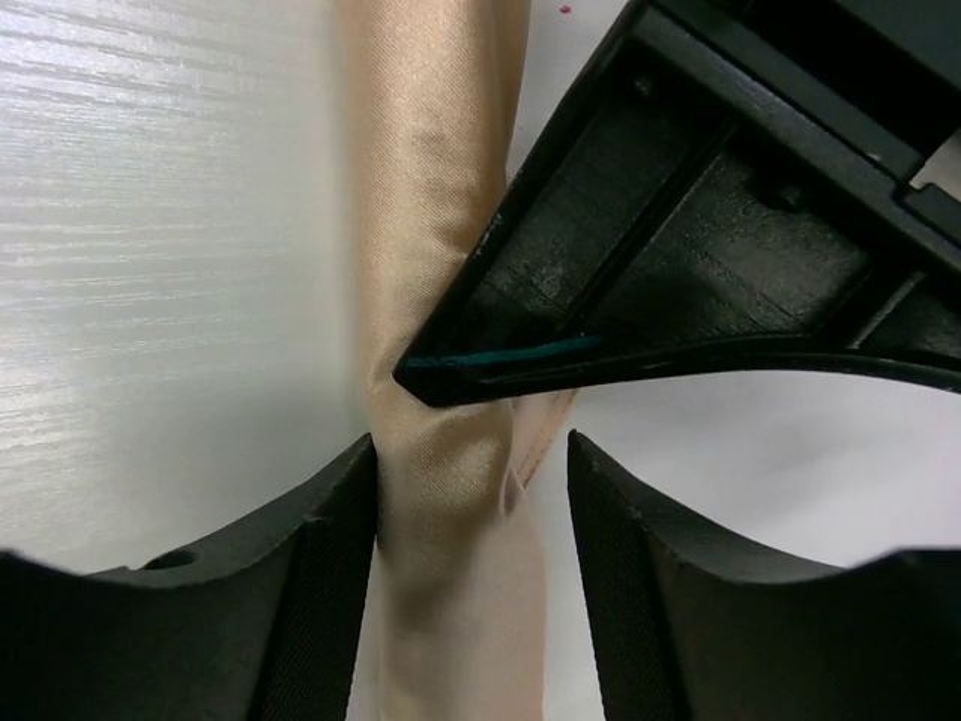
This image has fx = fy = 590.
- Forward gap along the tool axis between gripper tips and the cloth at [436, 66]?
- 0.048 meters.
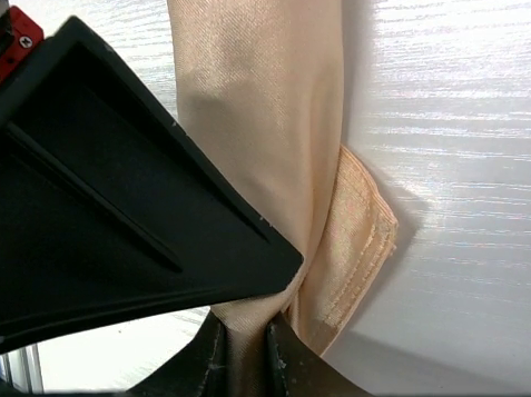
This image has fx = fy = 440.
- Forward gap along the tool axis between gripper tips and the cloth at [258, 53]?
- 0.034 meters.
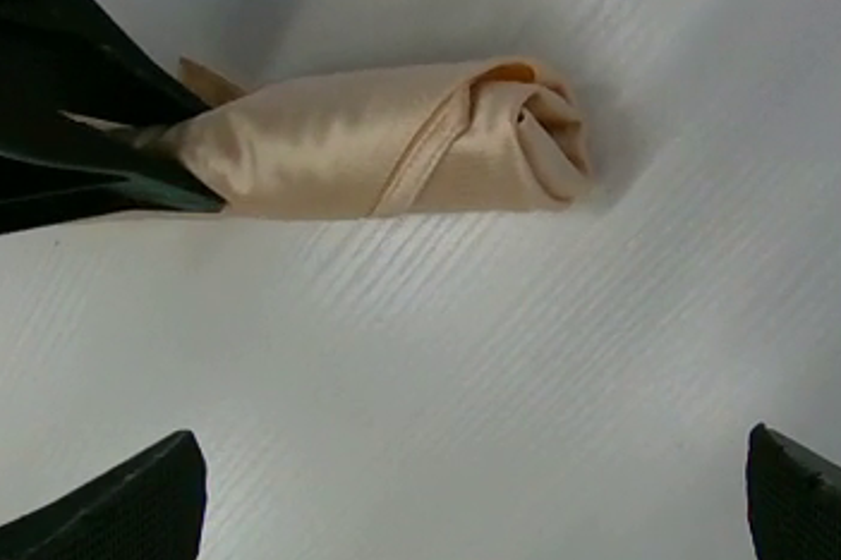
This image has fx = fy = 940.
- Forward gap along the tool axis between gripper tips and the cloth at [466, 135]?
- 0.120 meters.
